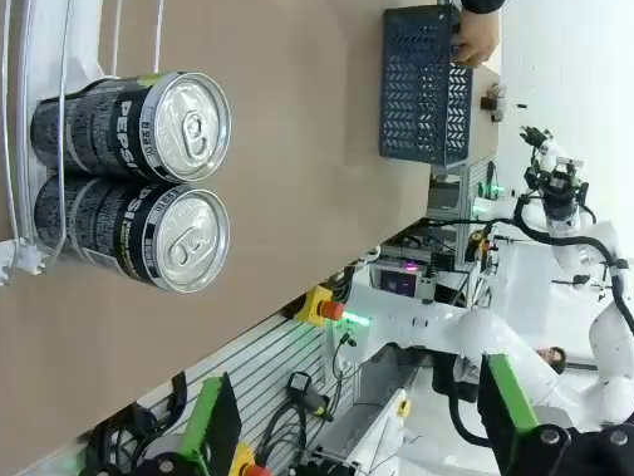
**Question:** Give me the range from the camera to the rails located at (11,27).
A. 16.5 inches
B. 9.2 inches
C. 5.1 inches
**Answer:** B

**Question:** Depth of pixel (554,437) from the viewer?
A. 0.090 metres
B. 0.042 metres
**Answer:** A

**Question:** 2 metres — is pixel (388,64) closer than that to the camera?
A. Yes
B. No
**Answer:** A

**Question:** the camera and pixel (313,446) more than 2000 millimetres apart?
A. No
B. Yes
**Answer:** A

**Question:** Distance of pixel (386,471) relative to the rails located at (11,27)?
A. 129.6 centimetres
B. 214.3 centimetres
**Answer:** A

